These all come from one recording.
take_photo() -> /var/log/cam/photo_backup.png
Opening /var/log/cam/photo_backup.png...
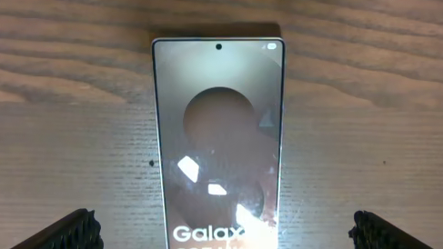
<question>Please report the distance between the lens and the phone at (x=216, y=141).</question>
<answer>The phone at (x=216, y=141) sits about 18.8 cm away.</answer>
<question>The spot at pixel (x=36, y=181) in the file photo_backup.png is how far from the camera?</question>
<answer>Around 19.4 cm.</answer>
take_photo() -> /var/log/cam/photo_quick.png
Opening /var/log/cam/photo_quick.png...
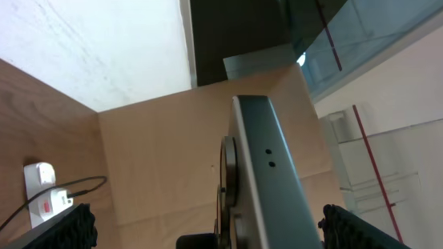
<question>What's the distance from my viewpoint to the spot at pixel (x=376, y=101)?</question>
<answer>The spot at pixel (x=376, y=101) sits about 259.5 cm away.</answer>
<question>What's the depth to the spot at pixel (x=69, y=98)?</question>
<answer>About 73.2 cm from the camera.</answer>
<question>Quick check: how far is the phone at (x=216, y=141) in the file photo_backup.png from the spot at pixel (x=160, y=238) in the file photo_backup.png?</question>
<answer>The distance is about 8.5 cm.</answer>
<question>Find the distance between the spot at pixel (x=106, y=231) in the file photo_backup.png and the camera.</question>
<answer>20.7 cm or so.</answer>
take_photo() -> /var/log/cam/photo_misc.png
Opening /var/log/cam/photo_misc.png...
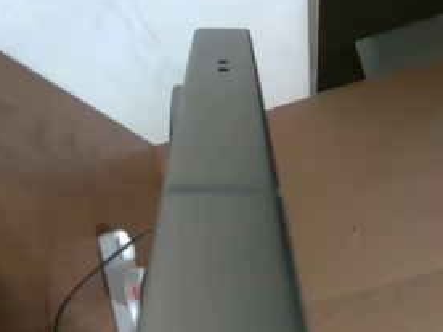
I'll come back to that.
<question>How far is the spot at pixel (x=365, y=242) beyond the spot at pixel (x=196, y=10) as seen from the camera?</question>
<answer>Something like 41.2 cm.</answer>
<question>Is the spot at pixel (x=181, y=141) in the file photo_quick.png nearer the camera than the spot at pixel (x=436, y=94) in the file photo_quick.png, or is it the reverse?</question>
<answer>The spot at pixel (x=181, y=141) in the file photo_quick.png sits closer.</answer>
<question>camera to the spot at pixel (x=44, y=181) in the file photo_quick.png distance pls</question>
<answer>48.0 cm.</answer>
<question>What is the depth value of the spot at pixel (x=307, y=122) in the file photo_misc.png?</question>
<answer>Looks like 108.6 cm.</answer>
